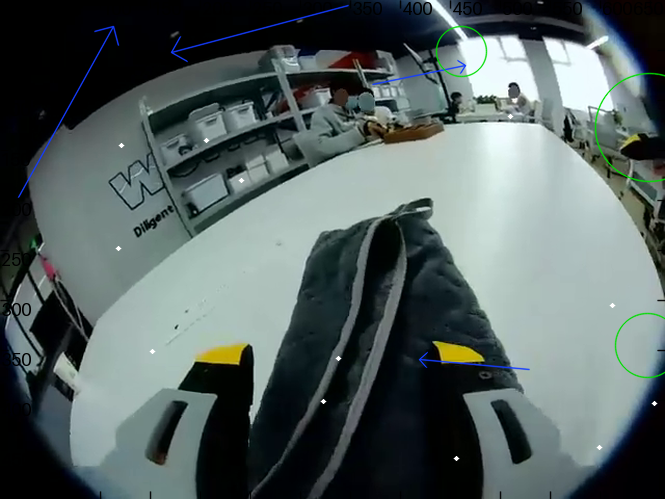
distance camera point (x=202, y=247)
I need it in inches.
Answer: That's 22.6 inches.
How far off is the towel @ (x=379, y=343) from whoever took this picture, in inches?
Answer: Close to 4.1 inches.
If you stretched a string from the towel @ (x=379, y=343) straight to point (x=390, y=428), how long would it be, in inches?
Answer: Straight line: 1.9 inches.
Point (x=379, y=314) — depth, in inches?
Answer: It's roughly 4.8 inches from the lens.
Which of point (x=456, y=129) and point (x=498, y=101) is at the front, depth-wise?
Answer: Point (x=456, y=129) is nearer.
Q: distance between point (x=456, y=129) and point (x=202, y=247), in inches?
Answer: The distance is about 54.9 inches.
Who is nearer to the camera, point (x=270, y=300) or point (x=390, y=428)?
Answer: That's point (x=390, y=428).
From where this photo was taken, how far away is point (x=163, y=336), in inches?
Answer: It's 9.8 inches away.
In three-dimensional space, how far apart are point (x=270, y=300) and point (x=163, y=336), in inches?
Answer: roughly 8.3 inches
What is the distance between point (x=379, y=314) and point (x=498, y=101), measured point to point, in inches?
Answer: ~157.0 inches
